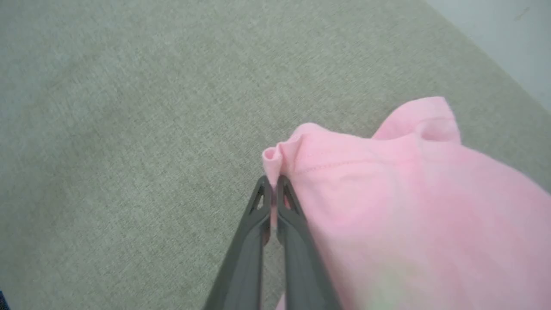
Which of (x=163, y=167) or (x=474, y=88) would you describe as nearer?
(x=163, y=167)

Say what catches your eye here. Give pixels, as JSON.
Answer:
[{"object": "pink garment", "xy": [408, 206]}]

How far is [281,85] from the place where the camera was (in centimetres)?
15.3

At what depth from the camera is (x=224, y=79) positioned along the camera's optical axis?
151 millimetres

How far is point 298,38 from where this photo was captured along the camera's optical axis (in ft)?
0.55

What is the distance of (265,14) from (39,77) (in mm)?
182

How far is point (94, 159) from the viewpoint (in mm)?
135

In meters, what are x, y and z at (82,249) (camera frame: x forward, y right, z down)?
(0.126, -0.118, 0.059)

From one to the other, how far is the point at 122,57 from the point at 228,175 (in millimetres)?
121

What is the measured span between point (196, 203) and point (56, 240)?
3.79 inches

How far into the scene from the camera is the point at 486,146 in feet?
0.52

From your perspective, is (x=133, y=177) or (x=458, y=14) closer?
(x=133, y=177)

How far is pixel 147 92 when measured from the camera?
0.15 meters

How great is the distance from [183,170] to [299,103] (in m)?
0.09

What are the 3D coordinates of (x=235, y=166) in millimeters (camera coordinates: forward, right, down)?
(134, -24, 8)

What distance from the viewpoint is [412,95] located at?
0.539 ft

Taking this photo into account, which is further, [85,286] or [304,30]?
[304,30]

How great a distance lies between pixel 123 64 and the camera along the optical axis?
152mm
